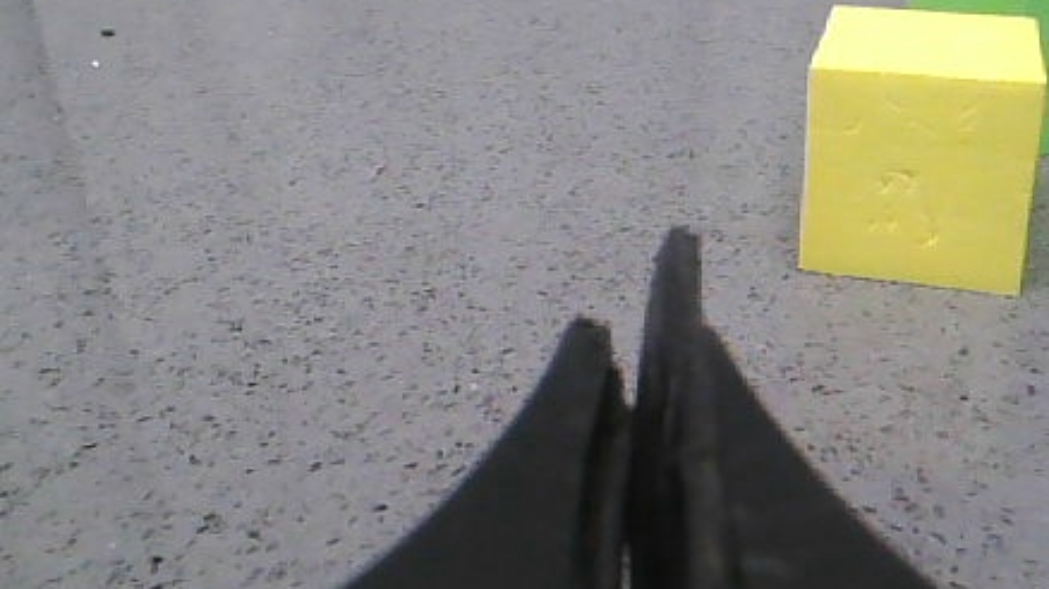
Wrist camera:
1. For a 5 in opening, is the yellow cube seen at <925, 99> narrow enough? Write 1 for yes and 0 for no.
1
